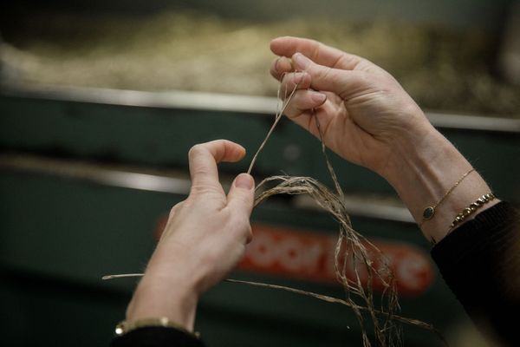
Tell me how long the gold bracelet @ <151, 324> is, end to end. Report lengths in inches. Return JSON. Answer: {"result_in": 2.5}
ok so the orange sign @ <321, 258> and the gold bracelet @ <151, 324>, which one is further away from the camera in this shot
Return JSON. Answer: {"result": "orange sign"}
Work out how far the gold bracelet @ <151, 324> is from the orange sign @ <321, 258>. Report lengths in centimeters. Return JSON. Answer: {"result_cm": 47.1}
